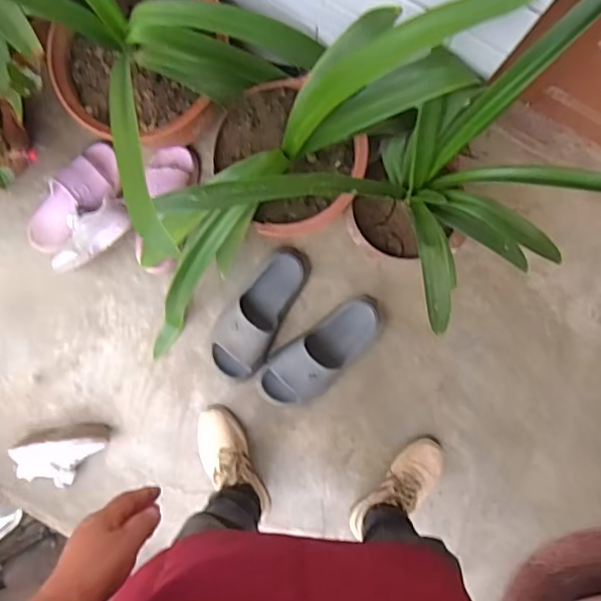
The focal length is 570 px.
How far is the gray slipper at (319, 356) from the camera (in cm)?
110.8
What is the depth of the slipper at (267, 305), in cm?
111.9
